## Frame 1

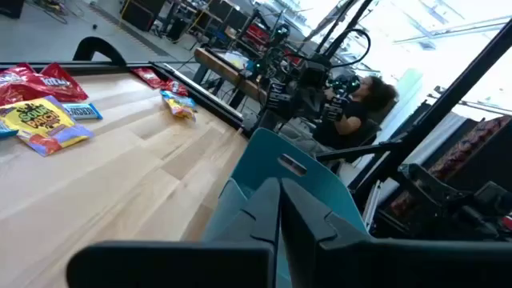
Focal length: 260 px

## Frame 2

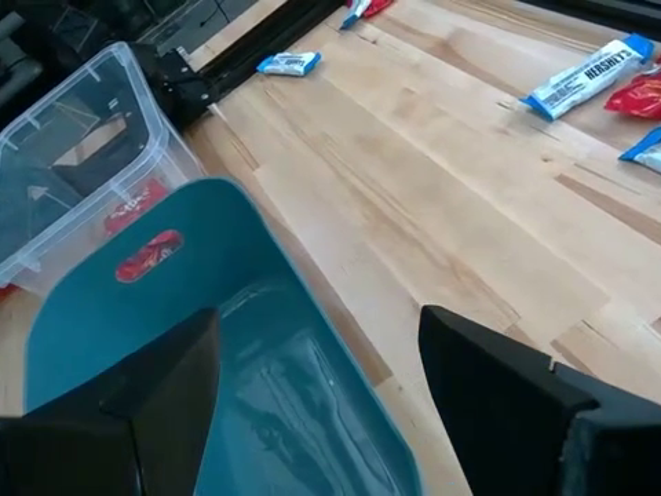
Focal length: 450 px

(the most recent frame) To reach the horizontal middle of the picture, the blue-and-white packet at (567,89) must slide left.
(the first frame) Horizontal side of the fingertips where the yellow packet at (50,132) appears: left
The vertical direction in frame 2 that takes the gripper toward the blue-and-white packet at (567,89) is up.
